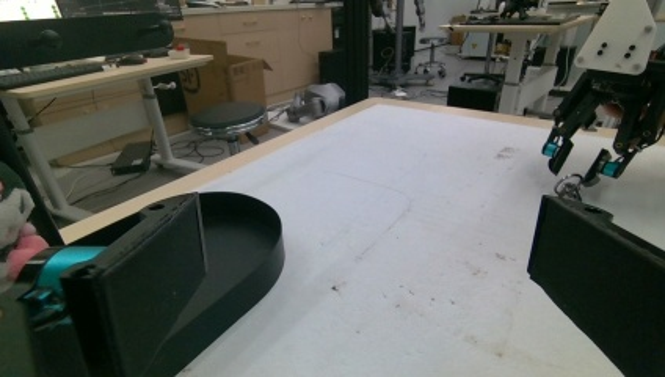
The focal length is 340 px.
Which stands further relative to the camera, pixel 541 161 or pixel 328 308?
pixel 541 161

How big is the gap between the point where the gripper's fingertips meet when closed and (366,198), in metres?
0.28

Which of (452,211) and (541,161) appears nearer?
(452,211)

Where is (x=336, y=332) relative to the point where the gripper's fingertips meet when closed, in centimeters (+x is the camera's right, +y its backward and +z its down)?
(-0.7, -11.9, 9.1)

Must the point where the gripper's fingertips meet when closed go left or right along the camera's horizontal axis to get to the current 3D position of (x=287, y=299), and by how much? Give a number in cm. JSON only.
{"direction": "left", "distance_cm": 4.4}

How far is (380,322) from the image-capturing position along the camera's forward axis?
23.8 cm

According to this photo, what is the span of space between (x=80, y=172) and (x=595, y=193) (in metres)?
2.47

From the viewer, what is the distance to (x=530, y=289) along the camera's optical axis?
25.8 centimetres

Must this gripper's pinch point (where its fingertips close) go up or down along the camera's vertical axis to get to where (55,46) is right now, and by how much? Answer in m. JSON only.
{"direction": "up", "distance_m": 0.097}

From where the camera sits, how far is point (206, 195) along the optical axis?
0.35 m

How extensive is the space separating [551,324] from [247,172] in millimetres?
371

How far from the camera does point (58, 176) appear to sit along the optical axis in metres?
2.00

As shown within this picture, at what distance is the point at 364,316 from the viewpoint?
0.798ft

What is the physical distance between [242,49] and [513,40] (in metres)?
2.03

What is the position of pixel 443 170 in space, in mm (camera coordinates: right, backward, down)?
(143, -443, -23)

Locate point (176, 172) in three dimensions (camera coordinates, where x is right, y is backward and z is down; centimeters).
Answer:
(-91.0, -197.5, -9.6)

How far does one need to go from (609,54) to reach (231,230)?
39.3 centimetres

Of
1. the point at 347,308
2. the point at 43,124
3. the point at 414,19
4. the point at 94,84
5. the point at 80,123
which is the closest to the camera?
the point at 347,308

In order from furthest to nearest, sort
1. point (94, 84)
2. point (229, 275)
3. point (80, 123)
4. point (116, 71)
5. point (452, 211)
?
point (80, 123) → point (116, 71) → point (94, 84) → point (452, 211) → point (229, 275)

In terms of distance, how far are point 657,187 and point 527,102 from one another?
1.97 metres

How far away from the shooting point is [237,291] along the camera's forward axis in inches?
9.24

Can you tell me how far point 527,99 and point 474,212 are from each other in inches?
82.21

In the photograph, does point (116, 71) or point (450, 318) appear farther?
point (116, 71)

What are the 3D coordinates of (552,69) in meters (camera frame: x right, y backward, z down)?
(1.483, -2.276, -0.798)

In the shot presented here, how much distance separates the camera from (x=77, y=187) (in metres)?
1.87

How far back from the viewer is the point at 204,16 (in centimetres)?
249.8

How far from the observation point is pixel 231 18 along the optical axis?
2667 mm
